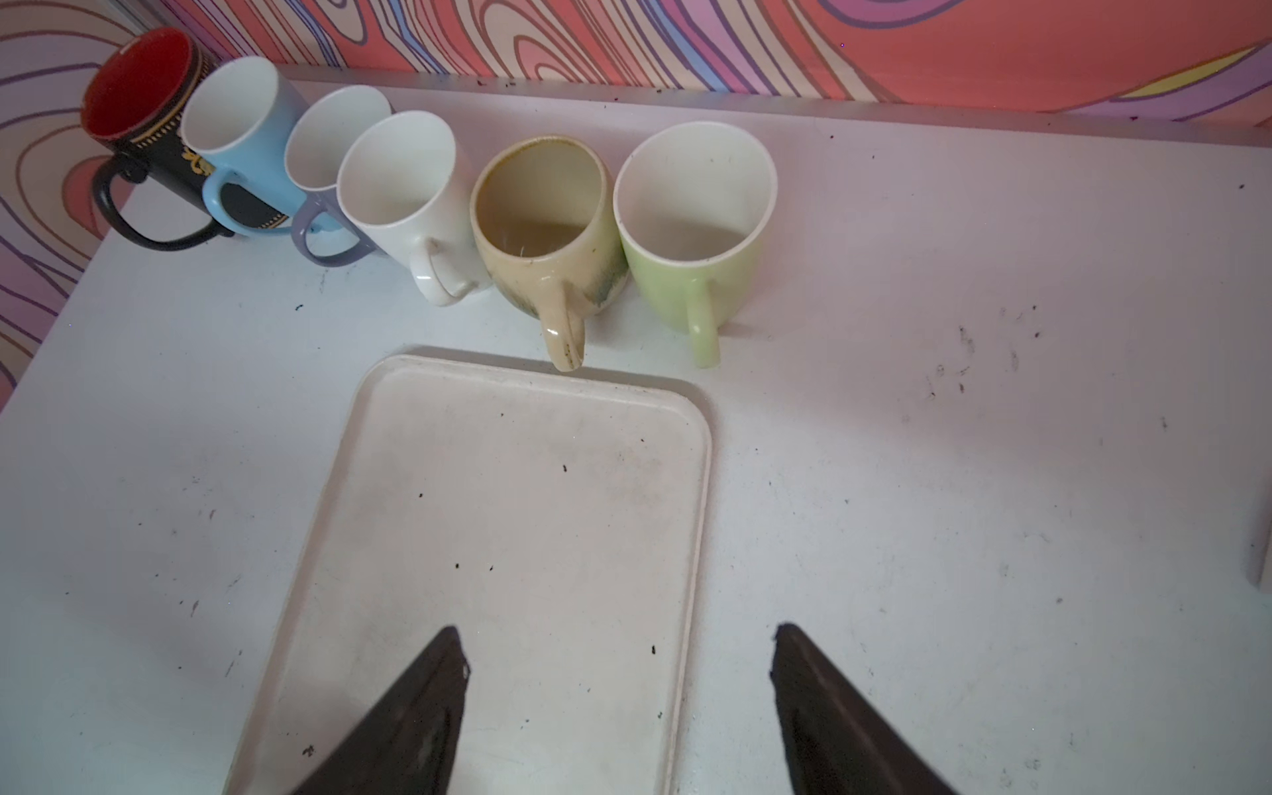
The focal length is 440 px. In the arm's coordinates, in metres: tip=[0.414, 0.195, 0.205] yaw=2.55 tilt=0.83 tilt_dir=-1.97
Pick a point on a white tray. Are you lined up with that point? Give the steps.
White tray: at (510, 517)
Going straight down, the gripper lands at: (669, 593)
Offset right in the picture ~ -0.105 m
Offset up in the picture ~ 0.043 m
Picture right, in the arm's axes = (cos(yaw), sin(yaw)) = (cos(2.55), sin(2.55)) = (-0.830, 0.558)
Picture up, in the arm's axes = (-sin(yaw), cos(yaw)) = (-0.558, -0.830)
Move = offset right * picture right + offset up * picture up = -0.105 * (-0.830, 0.558) + 0.043 * (-0.558, -0.830) = (0.063, -0.094) m
Goal = tip + move = (0.414, 0.195) + (0.063, -0.094) = (0.477, 0.101) m
Distance to move = sqrt(0.063**2 + (-0.094)**2) = 0.113 m
Lined up (within 0.02 m)? 0.113 >= 0.02, so no
